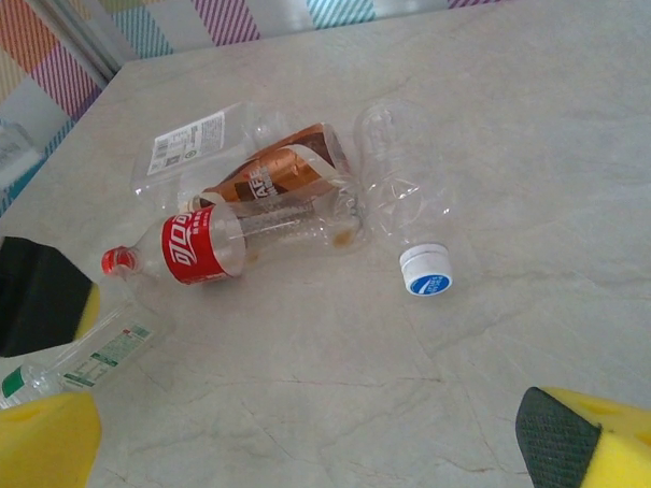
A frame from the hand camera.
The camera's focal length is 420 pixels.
### Measuring x from the photo's centre, increasing to the left, is the blue-and-white cap at (425,262)'s horizontal error positive or negative?
A: negative B: positive
A

### If you counted objects on each side of the photo's vertical midline, which side's count, left or right, would leave out the blue-and-white cap at (425,262)?
A: right B: left
B

